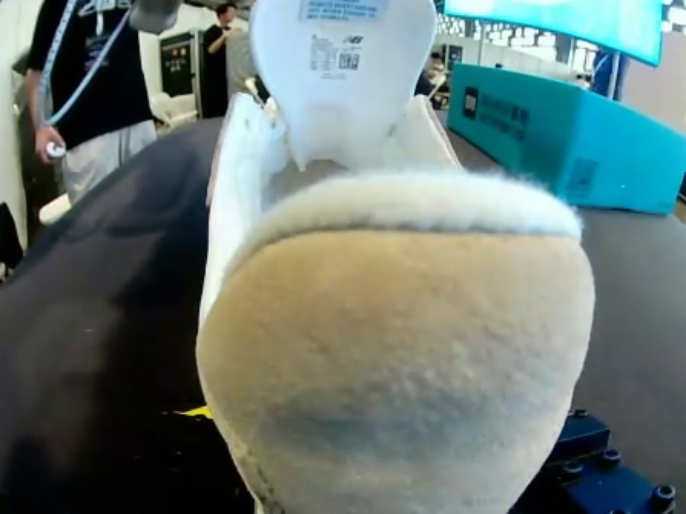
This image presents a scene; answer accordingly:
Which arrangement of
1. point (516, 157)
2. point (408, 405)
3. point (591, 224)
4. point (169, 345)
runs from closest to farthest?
point (408, 405)
point (169, 345)
point (591, 224)
point (516, 157)

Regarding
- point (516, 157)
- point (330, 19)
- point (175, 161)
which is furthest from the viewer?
point (175, 161)

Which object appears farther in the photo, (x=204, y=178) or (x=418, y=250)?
(x=204, y=178)

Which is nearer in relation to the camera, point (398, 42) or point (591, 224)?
point (398, 42)

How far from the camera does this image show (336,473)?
4.4cm

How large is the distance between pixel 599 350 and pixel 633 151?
1.001ft

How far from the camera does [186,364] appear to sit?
0.15 meters

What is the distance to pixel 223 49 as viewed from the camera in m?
2.55

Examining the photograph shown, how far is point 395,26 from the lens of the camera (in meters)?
0.11

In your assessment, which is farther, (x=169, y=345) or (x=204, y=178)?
(x=204, y=178)

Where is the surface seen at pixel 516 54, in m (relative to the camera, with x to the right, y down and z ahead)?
(2.319, -2.924, 3.408)

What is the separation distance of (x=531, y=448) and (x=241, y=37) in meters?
3.28

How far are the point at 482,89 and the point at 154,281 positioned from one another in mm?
507

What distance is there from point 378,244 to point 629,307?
247 millimetres

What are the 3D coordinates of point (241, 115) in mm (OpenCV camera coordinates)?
(-36, -50, 103)

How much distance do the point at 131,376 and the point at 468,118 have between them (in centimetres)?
57.1

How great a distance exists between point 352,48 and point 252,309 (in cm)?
12.5

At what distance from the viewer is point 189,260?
0.750 ft

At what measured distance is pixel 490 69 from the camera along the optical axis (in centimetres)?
39.7

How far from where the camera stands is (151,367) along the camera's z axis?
0.15 metres

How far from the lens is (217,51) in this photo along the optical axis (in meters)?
2.58

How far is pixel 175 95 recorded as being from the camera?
3.89 meters

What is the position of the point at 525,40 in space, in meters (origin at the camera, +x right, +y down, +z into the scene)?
(2.322, -2.987, 3.103)
